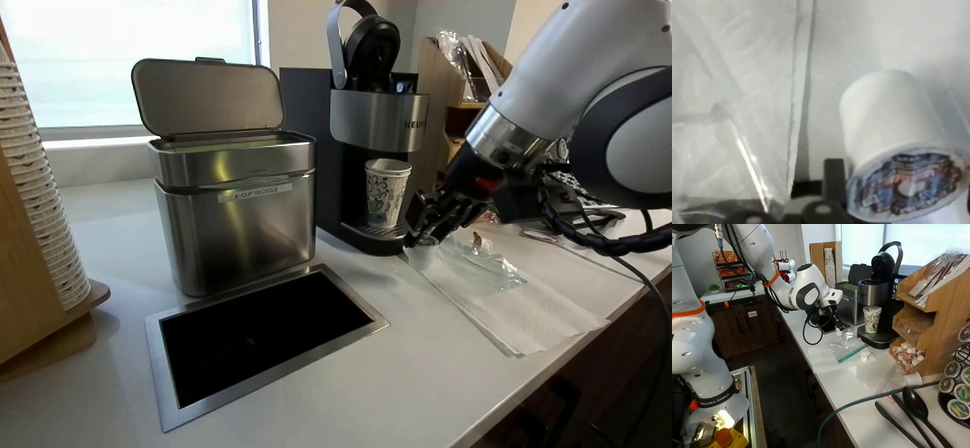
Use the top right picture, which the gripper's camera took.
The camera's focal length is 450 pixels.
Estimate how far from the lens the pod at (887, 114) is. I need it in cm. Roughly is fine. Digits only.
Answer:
16
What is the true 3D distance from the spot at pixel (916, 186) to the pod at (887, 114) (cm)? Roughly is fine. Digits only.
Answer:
3
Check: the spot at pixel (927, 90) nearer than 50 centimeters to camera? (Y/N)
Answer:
Y.
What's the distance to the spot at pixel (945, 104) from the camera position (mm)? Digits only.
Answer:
248
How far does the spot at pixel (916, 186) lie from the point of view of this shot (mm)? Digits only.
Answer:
158
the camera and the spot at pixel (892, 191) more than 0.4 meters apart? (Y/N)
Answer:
N.
